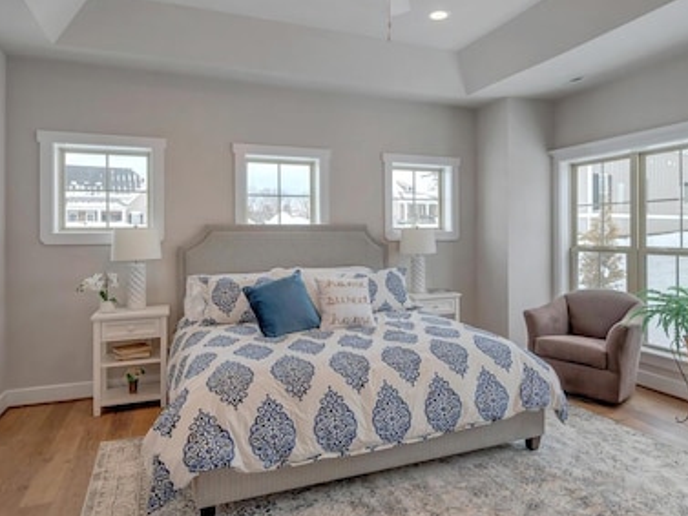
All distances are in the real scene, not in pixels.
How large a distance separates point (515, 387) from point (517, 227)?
249 centimetres

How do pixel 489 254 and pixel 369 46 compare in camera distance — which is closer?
pixel 369 46

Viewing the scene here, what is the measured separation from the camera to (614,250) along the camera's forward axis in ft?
15.6

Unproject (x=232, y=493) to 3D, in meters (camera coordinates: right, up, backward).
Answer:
(-0.52, -1.08, -2.41)

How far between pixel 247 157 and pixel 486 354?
2.80m

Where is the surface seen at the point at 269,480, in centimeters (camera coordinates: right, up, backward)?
(-36, -106, -249)

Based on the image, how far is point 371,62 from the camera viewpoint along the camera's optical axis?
4.38 m

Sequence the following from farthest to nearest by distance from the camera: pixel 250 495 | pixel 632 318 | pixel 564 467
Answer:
pixel 632 318 > pixel 564 467 > pixel 250 495

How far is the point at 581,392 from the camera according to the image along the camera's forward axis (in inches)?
158

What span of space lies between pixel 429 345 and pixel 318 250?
6.65 feet

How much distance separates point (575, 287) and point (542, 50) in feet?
8.27

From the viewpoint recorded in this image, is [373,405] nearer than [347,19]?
Yes

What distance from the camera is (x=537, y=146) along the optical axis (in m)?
5.13

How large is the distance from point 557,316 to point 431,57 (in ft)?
8.72

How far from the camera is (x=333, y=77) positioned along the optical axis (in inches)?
170

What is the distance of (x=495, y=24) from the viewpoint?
4017mm

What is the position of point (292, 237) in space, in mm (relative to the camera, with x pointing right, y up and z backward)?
(-472, 203, -4637)

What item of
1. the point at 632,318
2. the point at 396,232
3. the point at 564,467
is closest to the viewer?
the point at 564,467

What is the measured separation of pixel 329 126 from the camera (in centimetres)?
483

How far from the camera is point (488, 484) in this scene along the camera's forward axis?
2719mm

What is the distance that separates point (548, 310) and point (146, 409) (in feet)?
11.4

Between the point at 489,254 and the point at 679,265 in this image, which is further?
the point at 489,254

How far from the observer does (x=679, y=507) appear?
2465 mm
